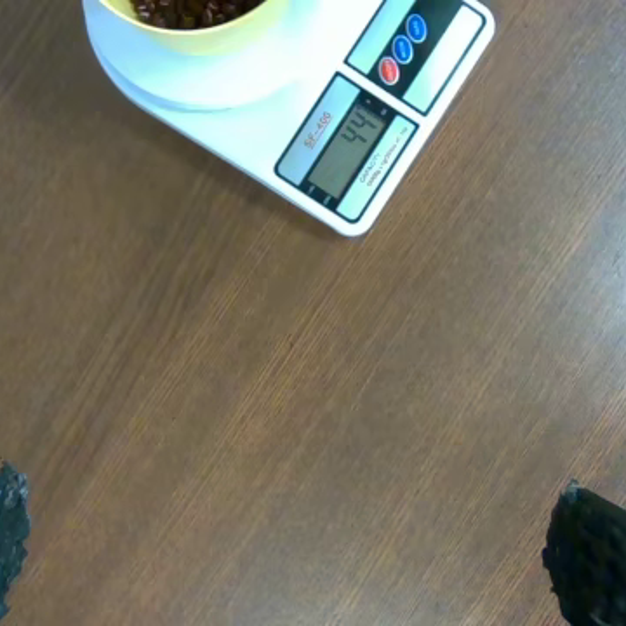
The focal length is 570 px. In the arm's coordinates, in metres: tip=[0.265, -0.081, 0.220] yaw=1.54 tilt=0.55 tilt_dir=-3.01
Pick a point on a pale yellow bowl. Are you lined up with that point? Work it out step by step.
Pale yellow bowl: at (216, 40)
Going straight down, the gripper lands at: (331, 406)
Offset right in the picture ≈ -0.056 m
Offset up in the picture ≈ 0.183 m
Picture right, in the arm's axes = (cos(yaw), sin(yaw)) = (cos(1.54), sin(1.54)) = (0.031, 1.000)
Picture up, in the arm's axes = (-sin(yaw), cos(yaw)) = (-1.000, 0.031)
Move = offset right × picture right + offset up × picture up = -0.056 × (0.031, 1.000) + 0.183 × (-1.000, 0.031) = (-0.185, -0.050) m
Target = tip + move = (0.265, -0.081) + (-0.185, -0.050) = (0.080, -0.131) m
Distance to move = √((-0.185)² + (-0.050)²) = 0.192 m
Lined up (within 0.02 m)? 0.192 ≥ 0.02, so no
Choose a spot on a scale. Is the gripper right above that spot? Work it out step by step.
Scale: at (317, 106)
Going straight down, the gripper lands at: (331, 406)
Offset right in the picture ≈ -0.008 m
Offset up in the picture ≈ 0.167 m
Picture right, in the arm's axes = (cos(yaw), sin(yaw)) = (cos(1.54), sin(1.54)) = (0.031, 1.000)
Picture up, in the arm's axes = (-sin(yaw), cos(yaw)) = (-1.000, 0.031)
Move = offset right × picture right + offset up × picture up = -0.008 × (0.031, 1.000) + 0.167 × (-1.000, 0.031) = (-0.167, -0.003) m
Target = tip + move = (0.265, -0.081) + (-0.167, -0.003) = (0.098, -0.084) m
Distance to move = √((-0.167)² + (-0.003)²) = 0.167 m
Lined up (within 0.02 m)? 0.167 ≥ 0.02, so no
